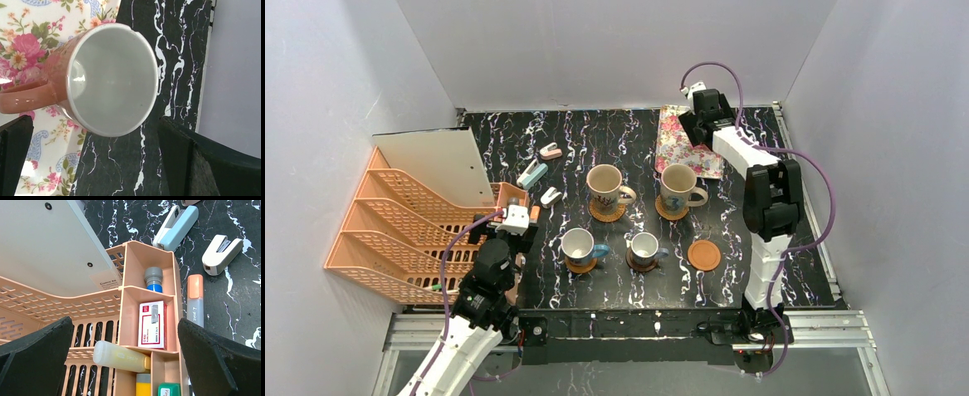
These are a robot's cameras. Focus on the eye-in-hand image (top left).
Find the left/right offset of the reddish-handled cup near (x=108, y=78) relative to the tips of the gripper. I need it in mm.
12 mm to the right, roughly.
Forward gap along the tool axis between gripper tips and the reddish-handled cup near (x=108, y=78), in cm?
Around 7.4 cm forward.
